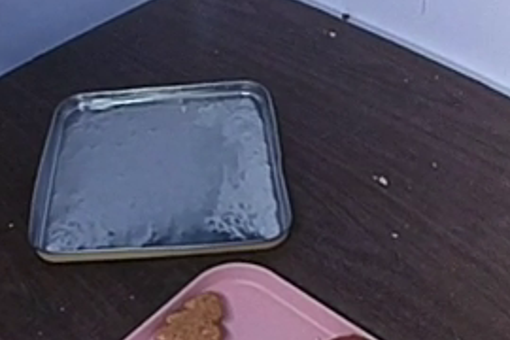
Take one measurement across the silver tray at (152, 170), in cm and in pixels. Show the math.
Real size ≈ 19.1 cm
Edges: (38, 180), (281, 162)
Apparent size = √((281 − 38)² + (180 − 162)²) = 244 px
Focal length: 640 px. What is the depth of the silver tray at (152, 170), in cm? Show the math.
Depth = focal length × real size ÷ apparent size = 640 × 19.1 ÷ 244 = 50.1 cm
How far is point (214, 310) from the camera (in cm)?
38.5
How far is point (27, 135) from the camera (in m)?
0.546
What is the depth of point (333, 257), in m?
0.426
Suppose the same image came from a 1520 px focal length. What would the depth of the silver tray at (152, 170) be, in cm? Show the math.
Depth = focal length × real size ÷ apparent size = 1520 × 19.1 ÷ 244 = 119.0 cm
